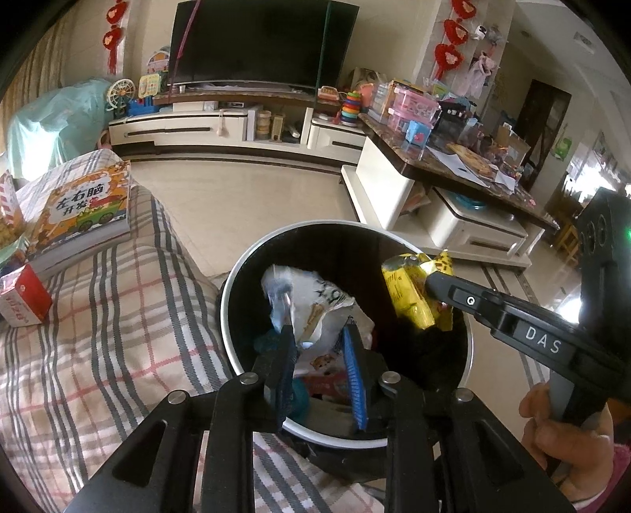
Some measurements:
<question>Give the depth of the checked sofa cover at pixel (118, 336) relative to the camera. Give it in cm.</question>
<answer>13</answer>
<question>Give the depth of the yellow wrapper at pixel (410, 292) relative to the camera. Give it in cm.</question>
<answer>15</answer>
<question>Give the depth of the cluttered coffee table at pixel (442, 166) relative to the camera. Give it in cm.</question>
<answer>74</answer>
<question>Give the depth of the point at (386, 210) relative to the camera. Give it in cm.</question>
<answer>96</answer>
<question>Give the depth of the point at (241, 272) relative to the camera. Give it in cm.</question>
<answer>18</answer>
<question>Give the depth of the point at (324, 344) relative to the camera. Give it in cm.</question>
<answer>11</answer>
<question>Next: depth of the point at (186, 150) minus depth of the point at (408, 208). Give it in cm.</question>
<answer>37</answer>
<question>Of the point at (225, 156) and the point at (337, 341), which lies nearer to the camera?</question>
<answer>point at (337, 341)</answer>
